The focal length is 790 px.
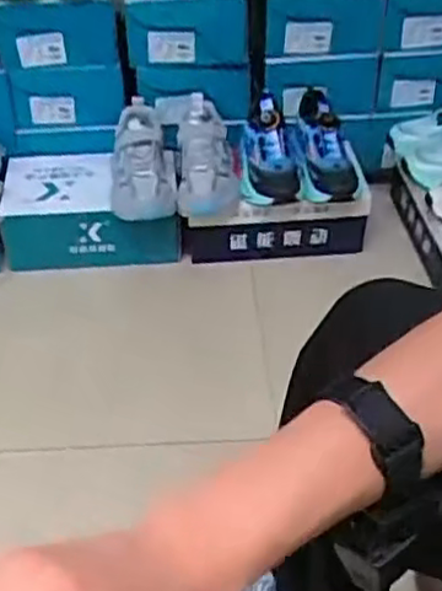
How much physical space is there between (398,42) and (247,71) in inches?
10.43

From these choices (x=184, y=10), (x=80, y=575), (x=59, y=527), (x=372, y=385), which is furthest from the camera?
(x=184, y=10)

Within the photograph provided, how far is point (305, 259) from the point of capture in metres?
1.525

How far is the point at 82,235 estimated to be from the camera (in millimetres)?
1490

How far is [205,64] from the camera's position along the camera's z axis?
147.1 centimetres

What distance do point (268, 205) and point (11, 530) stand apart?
2.295 feet

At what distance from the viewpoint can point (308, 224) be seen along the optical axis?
1.454 meters

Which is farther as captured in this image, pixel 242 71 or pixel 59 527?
pixel 242 71

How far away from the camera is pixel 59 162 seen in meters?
1.587

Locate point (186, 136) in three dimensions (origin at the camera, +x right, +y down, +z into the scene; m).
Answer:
(-0.061, -0.265, 1.397)

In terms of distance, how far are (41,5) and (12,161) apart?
11.35 inches

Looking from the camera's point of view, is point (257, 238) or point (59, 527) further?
point (257, 238)

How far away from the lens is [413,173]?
4.741ft

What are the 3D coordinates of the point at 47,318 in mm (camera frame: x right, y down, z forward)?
(-344, 47, 1562)

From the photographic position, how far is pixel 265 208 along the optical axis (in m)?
1.422

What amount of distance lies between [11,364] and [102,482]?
48.1 centimetres

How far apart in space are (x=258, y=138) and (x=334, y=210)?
0.612 feet

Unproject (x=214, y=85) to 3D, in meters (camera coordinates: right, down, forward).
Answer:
(-0.014, -0.375, 1.505)

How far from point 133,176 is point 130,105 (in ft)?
0.597

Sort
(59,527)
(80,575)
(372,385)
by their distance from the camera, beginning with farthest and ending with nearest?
1. (59,527)
2. (372,385)
3. (80,575)

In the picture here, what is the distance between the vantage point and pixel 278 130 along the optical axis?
1395 millimetres

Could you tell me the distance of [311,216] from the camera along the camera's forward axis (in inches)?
56.53

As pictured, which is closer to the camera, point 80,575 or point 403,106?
point 80,575
